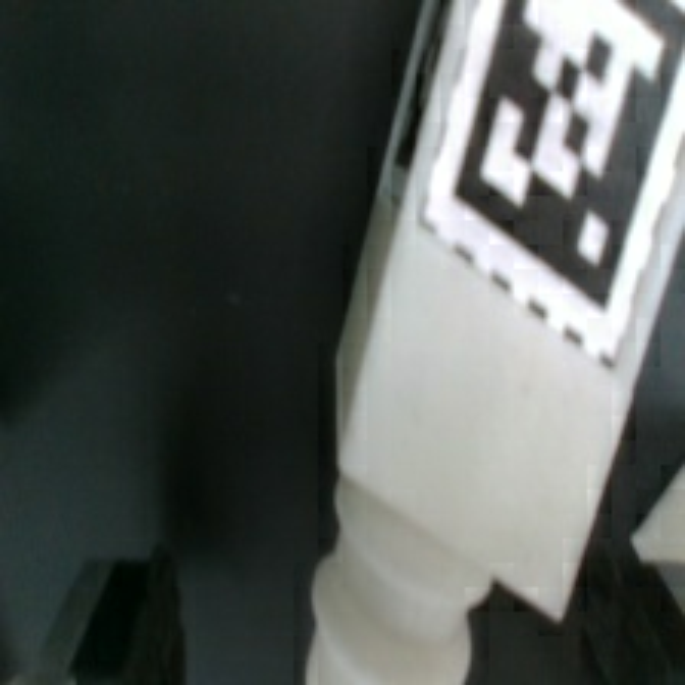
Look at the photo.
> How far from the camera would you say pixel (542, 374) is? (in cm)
around 5.7 cm
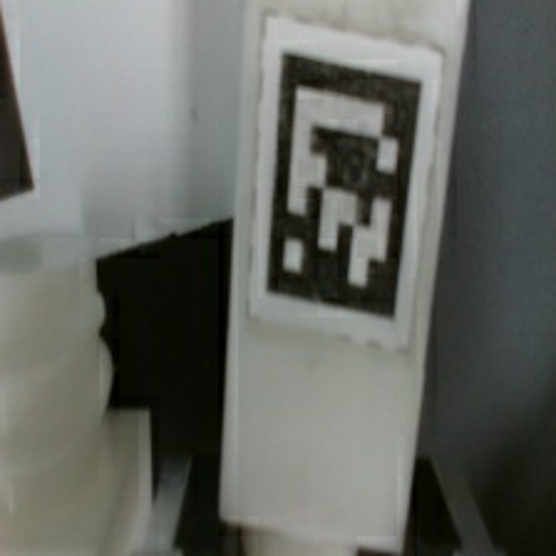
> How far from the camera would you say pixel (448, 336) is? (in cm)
around 9.6 cm
